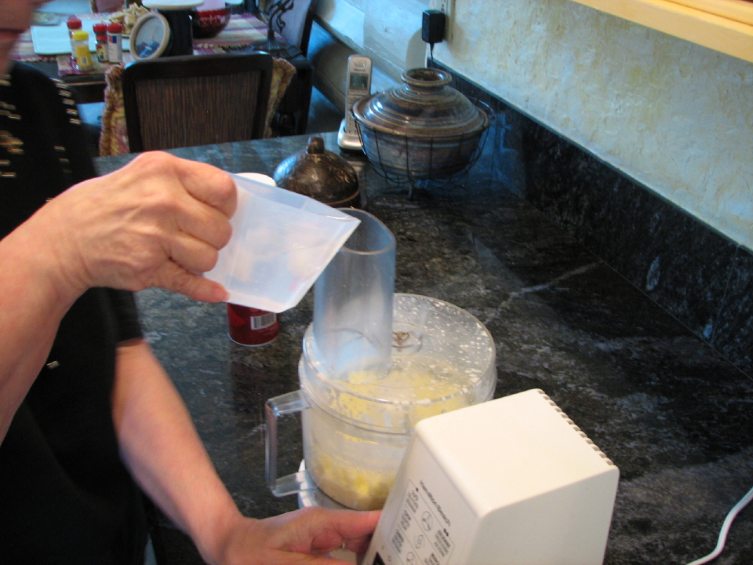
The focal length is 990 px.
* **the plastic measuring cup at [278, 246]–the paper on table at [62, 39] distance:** 2.53 meters
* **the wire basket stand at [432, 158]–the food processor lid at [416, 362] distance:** 0.68 meters
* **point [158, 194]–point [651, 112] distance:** 0.82 meters
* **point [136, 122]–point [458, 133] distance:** 1.06 meters
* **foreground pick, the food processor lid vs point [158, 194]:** point [158, 194]
